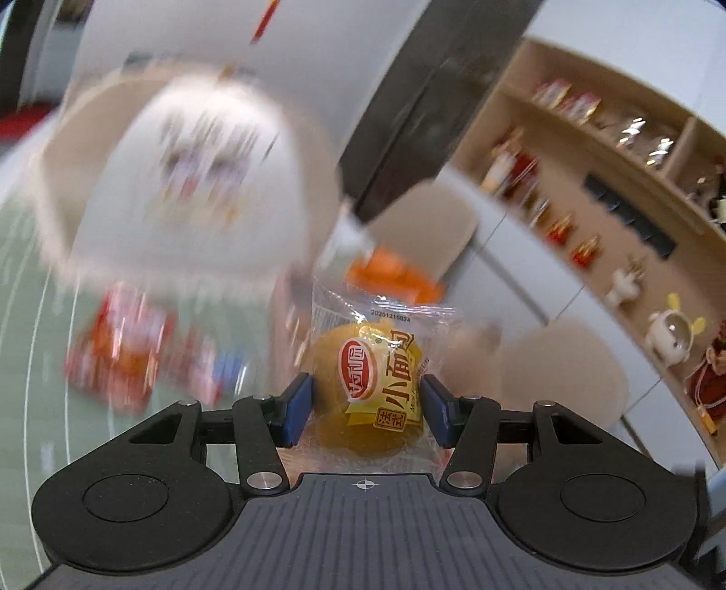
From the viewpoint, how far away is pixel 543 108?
110.6 cm

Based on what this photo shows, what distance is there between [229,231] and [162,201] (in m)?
0.11

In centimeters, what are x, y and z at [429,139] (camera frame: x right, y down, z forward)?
(33.8, -83.1, 160.8)

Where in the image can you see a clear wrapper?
[372,386]

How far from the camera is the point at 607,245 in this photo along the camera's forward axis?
1.10 meters

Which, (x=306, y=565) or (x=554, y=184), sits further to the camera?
(x=554, y=184)

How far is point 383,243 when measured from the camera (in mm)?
1494

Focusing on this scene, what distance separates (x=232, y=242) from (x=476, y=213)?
110.8cm

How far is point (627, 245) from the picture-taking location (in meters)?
1.03

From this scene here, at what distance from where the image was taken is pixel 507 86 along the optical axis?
4.016 ft

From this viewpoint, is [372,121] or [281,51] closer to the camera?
[281,51]

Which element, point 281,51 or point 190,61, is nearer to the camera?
point 190,61

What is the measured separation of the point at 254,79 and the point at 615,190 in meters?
1.92

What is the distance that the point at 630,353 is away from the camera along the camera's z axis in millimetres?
792

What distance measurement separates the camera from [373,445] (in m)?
0.12

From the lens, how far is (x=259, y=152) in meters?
0.45

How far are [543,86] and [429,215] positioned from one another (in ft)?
3.04

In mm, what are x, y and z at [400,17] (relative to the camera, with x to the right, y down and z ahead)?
(226, -1783, 1587)
